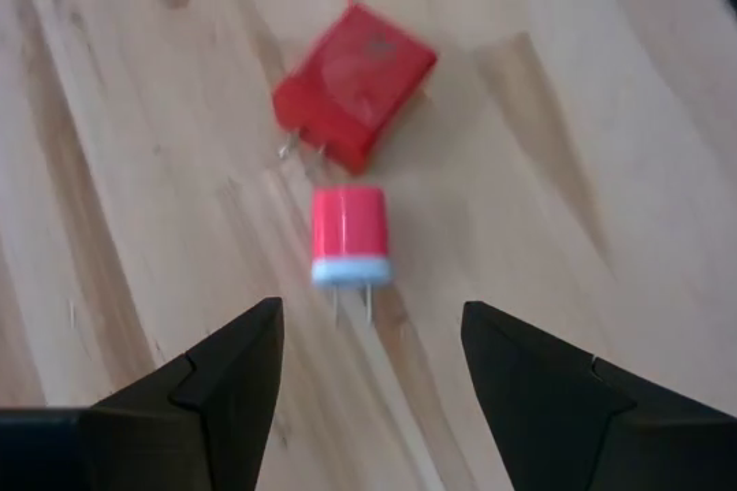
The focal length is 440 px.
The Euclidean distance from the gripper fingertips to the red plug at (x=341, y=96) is 103 millimetres.
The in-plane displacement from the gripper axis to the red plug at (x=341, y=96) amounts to 7 millimetres to the left and 53 millimetres up.
